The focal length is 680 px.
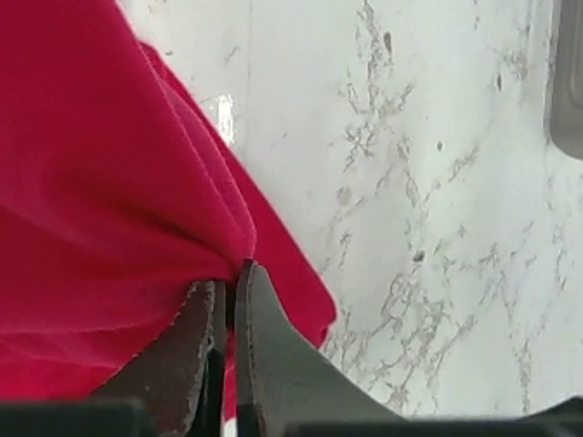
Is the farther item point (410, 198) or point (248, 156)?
point (410, 198)

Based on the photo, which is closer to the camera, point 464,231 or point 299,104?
point 299,104

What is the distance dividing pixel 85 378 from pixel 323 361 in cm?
25.8

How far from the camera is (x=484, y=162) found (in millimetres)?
546

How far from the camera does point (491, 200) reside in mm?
563

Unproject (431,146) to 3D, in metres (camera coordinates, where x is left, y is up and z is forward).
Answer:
(-0.101, 0.053, 0.503)

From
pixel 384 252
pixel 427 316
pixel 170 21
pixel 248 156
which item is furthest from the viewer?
pixel 427 316

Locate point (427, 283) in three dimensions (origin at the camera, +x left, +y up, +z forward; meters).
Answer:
(-0.103, -0.049, 0.533)

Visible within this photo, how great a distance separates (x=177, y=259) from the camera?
157 mm

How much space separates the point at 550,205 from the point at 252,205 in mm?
334

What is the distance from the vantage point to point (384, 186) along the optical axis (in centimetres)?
48.1

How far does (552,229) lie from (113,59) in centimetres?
53.8

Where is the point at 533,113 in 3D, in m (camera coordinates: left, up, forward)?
(-0.199, 0.087, 0.575)

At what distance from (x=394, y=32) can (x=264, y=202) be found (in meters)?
0.15

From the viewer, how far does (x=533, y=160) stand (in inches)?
23.19

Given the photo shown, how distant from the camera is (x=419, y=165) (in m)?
0.50

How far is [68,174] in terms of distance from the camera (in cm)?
17.4

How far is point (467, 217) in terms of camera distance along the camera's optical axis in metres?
0.55

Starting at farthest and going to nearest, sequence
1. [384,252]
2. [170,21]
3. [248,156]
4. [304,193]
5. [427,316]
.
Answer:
1. [427,316]
2. [384,252]
3. [304,193]
4. [248,156]
5. [170,21]

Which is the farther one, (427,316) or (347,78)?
(427,316)

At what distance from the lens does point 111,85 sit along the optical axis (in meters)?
0.17

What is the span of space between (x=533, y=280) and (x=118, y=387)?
594mm

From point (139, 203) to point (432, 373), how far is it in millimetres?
441
